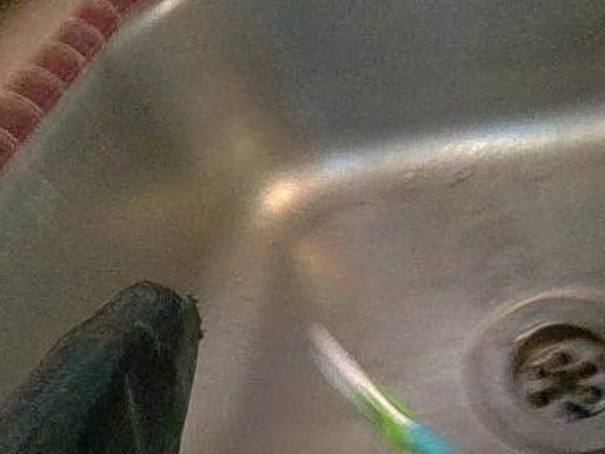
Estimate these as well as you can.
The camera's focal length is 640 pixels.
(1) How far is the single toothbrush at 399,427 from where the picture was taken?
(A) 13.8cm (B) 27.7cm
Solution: B
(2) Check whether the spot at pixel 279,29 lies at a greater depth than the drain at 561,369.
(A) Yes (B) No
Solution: A
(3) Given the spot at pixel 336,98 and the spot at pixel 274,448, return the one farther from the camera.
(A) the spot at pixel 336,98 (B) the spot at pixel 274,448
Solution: A
